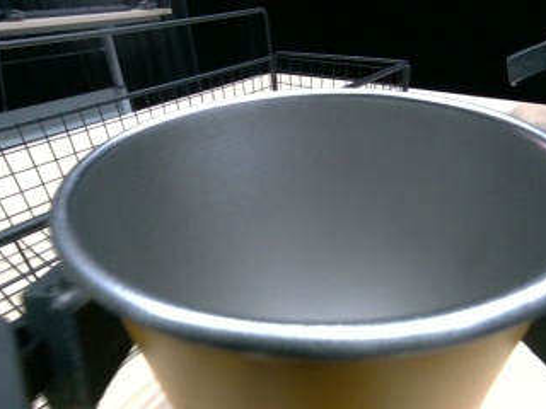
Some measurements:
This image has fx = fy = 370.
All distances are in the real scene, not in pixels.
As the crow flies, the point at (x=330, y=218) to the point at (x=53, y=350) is 65 millimeters.
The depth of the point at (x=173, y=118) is 78 millimeters.
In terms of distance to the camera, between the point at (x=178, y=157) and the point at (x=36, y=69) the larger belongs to the point at (x=36, y=69).
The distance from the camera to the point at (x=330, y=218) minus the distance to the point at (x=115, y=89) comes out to -1809 millimeters.
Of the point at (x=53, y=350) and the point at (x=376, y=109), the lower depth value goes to the point at (x=53, y=350).
